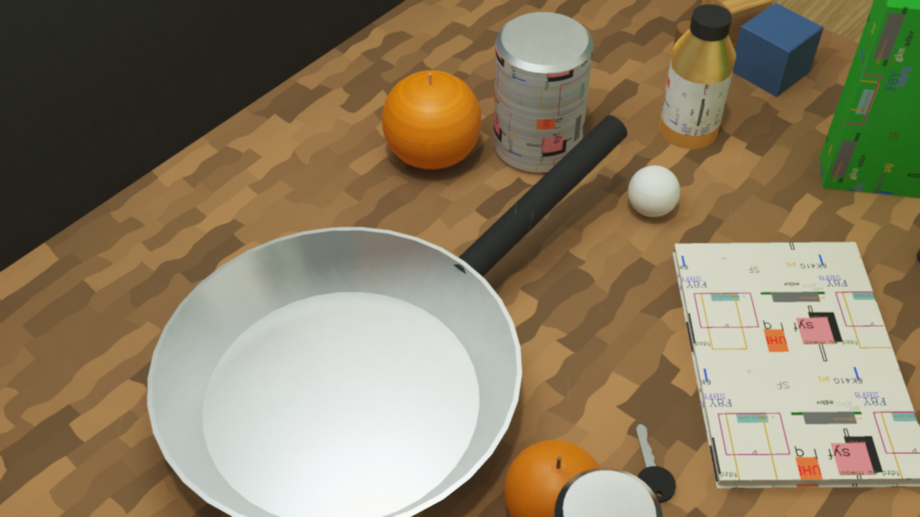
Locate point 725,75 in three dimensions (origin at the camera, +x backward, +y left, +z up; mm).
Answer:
(-822, -208, 143)

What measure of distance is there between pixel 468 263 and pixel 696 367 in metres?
0.174

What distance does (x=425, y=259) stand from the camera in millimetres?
747

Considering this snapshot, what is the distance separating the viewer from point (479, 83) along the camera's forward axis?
3.056 ft

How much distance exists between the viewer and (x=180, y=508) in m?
0.659

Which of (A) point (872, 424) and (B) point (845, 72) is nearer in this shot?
(A) point (872, 424)

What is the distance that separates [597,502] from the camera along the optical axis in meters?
0.512

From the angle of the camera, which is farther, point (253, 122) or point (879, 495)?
point (253, 122)

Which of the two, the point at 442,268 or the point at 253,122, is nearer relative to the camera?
the point at 442,268

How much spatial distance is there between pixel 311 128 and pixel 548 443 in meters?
0.389

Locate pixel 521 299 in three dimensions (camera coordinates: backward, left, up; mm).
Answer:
(-769, -45, -30)

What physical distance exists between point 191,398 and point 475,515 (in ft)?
0.669

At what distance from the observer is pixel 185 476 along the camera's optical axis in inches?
24.55

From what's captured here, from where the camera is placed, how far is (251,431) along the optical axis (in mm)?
691

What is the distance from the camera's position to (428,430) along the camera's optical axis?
691mm

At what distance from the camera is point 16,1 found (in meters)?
0.770

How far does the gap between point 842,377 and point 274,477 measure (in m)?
0.383
